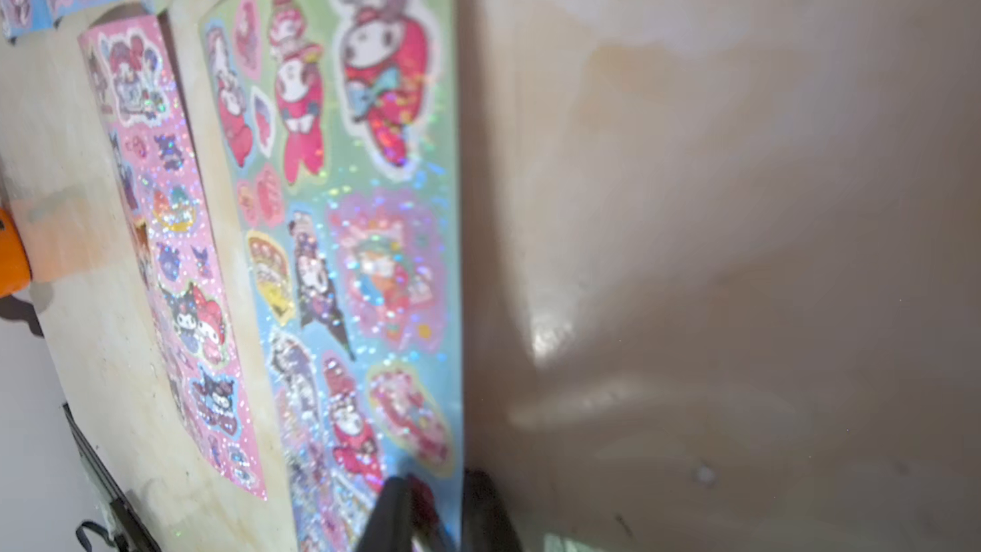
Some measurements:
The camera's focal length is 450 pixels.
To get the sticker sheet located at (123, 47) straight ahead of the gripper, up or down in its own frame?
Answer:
You'd move up.
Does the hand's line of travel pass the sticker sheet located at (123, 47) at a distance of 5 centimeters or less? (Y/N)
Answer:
N
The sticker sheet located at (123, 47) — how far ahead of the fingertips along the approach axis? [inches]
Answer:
It's 3.7 inches.
